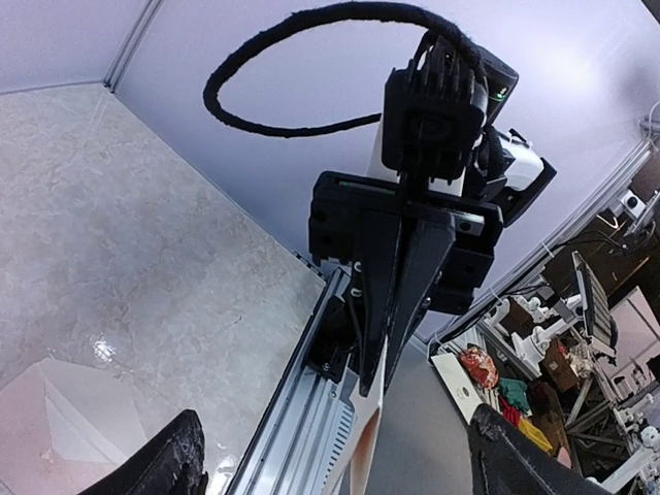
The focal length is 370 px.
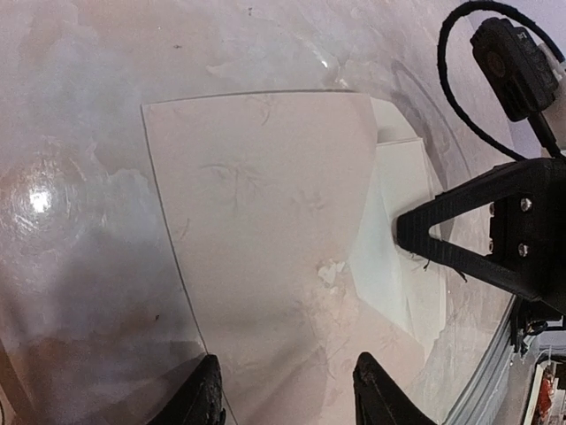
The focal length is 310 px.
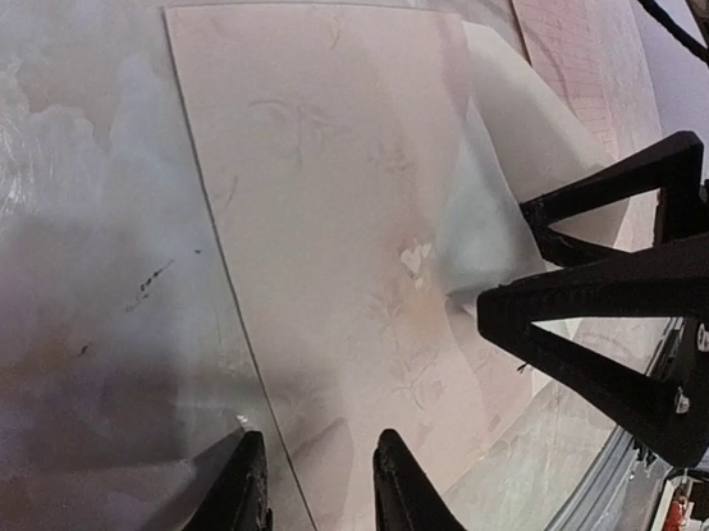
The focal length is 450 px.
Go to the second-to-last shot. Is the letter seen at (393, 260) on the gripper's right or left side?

Right

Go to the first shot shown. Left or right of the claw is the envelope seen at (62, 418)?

Left

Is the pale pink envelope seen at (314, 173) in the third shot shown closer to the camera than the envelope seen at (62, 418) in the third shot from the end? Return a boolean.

True

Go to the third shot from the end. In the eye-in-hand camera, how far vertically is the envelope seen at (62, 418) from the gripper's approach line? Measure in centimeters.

16.9 cm down

